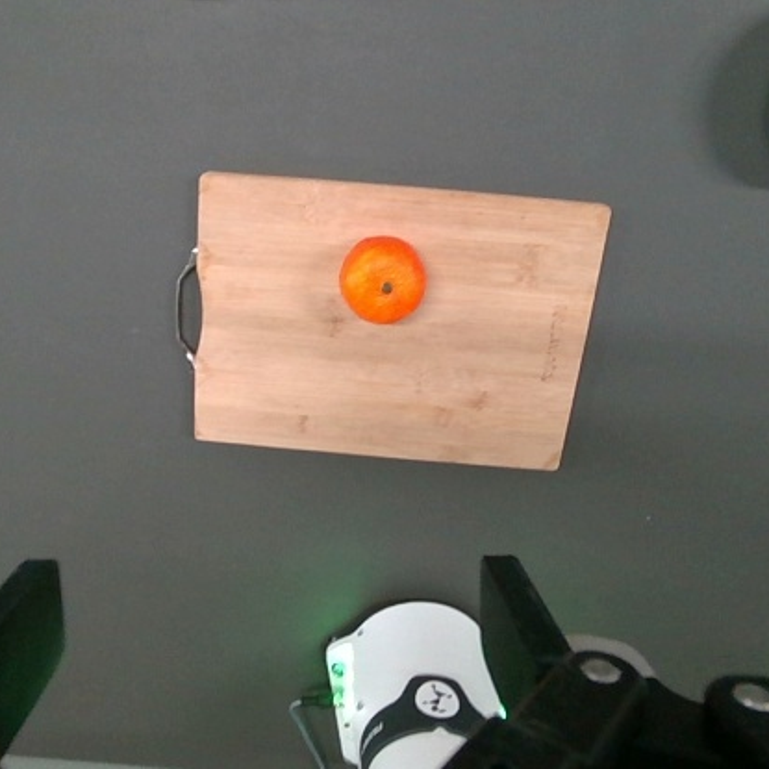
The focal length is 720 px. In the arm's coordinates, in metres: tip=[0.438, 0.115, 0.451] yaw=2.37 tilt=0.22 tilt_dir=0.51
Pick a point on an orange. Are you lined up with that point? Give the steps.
Orange: at (380, 278)
Where the gripper would land: (338, 248)
Error right in the picture ≈ 0.033 m
Error up in the picture ≈ -0.014 m
Picture right, in the arm's axes = (cos(yaw), sin(yaw)) = (cos(2.37), sin(2.37)) = (-0.717, 0.697)
Picture up, in the arm's axes = (-sin(yaw), cos(yaw)) = (-0.697, -0.717)
Move = error right * picture right + error up * picture up = 0.033 * (-0.717, 0.697) + (-0.014) * (-0.697, -0.717) = (-0.014, 0.033) m
New position = tip + move = (0.438, 0.115) + (-0.014, 0.033) = (0.424, 0.148) m
Length of the move = sqrt((-0.014)^2 + 0.033^2) = 0.036 m
Lined up (within 0.02 m)? 0.036 >= 0.02, so no
